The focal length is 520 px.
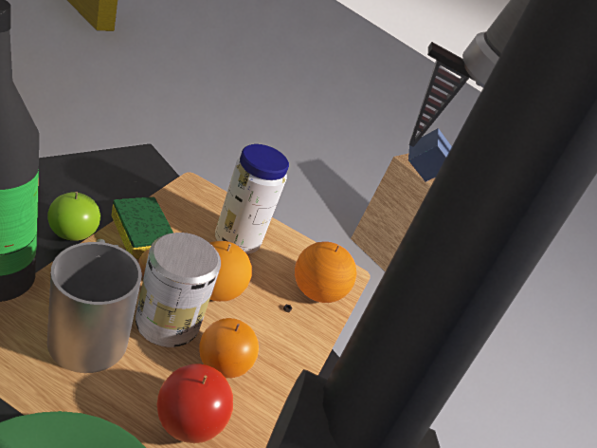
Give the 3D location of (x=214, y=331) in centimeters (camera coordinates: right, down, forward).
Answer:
(-8.7, 11.2, 53.9)

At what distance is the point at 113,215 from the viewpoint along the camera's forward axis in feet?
2.25

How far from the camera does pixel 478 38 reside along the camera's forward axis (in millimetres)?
437

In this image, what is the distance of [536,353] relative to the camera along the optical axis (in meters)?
2.26

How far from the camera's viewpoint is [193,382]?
0.47 meters

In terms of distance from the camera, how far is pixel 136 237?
641 millimetres

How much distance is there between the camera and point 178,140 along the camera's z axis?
8.606 ft

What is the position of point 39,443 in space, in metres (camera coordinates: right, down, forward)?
(-0.222, 0.188, 0.434)

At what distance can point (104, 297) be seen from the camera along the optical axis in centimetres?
55.3

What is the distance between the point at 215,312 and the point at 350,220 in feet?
6.50

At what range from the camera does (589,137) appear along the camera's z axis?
0.22 meters

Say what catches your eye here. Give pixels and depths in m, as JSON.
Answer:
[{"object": "block", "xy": [429, 154], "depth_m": 0.500}, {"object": "can", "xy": [176, 289], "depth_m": 0.507}, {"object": "jar", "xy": [252, 196], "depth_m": 0.658}]

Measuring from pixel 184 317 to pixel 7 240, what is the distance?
0.616 feet

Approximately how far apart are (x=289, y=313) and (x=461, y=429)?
4.606 feet
